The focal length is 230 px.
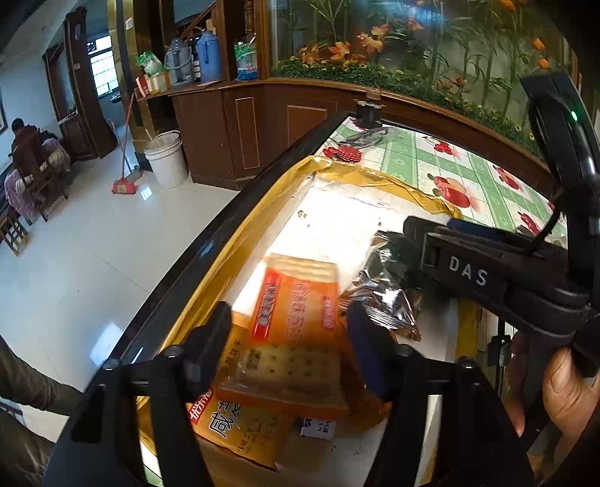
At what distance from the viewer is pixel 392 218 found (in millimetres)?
238

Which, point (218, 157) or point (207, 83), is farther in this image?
point (218, 157)

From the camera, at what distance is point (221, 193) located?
4.972ft

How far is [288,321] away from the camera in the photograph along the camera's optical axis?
134 millimetres

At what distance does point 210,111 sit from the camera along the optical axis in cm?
112.3

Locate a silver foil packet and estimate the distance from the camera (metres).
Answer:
(390,295), 0.149 metres

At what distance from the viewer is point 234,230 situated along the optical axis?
0.227 meters

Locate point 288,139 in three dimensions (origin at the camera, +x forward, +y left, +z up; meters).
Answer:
(1.273, -0.001, 0.630)

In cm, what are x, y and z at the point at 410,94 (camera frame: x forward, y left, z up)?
(85.8, -61.3, 75.7)

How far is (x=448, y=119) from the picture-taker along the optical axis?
2.640ft

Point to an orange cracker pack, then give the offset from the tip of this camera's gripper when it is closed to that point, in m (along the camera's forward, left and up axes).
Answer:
(296, 318), offset (0.005, -0.005, -0.010)

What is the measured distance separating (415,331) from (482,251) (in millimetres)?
98

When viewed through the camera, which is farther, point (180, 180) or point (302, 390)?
point (180, 180)

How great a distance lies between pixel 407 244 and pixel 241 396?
16.6 centimetres

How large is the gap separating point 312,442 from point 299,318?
0.270 feet

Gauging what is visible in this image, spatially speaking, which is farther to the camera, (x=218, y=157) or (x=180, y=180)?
(x=180, y=180)

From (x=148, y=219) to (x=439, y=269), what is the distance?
5.455 ft

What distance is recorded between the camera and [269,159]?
1438mm

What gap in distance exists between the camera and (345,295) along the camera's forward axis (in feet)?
0.528
